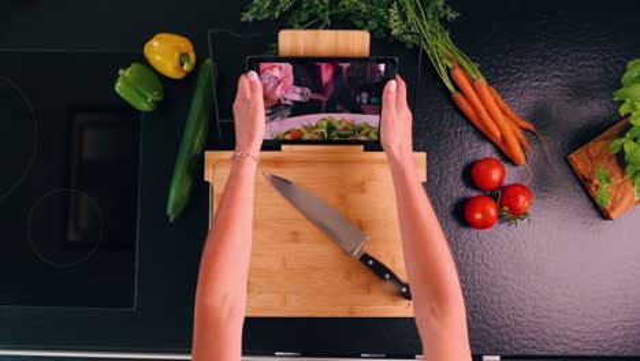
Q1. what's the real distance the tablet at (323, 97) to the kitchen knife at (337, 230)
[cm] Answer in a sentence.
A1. A straight line from the tablet at (323, 97) to the kitchen knife at (337, 230) would be 22.4 cm long.

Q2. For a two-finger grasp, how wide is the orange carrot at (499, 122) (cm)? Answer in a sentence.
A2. In reality, the orange carrot at (499, 122) is 2.0 cm wide.

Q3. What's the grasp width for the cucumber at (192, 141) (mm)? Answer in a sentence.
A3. The physical width of the cucumber at (192, 141) comes out to 41 mm.

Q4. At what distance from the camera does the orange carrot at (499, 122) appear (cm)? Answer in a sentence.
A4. The estimated depth of the orange carrot at (499, 122) from the camera is 124.0 cm.

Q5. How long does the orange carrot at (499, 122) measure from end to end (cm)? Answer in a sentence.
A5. Based on the photo, the length of the orange carrot at (499, 122) is estimated at 16.6 cm.

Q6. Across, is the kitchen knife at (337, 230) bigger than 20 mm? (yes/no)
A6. Yes.

